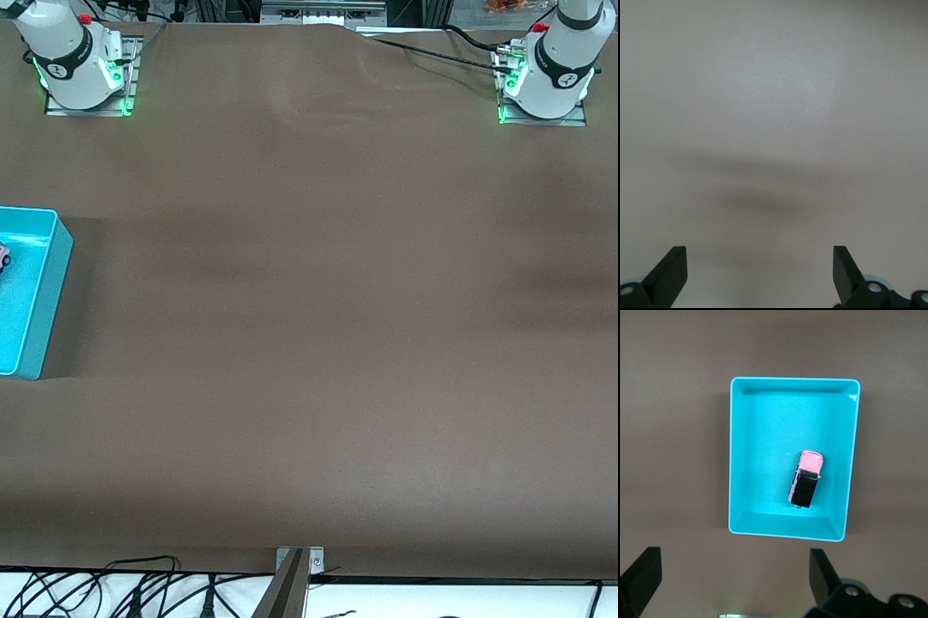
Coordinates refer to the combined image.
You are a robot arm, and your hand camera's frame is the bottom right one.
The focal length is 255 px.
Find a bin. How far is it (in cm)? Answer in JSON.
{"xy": [735, 453], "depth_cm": 54.0}
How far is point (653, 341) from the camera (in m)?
0.588
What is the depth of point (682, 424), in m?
0.614
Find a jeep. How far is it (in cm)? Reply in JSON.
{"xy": [807, 478], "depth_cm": 54.9}
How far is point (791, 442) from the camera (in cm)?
59.2
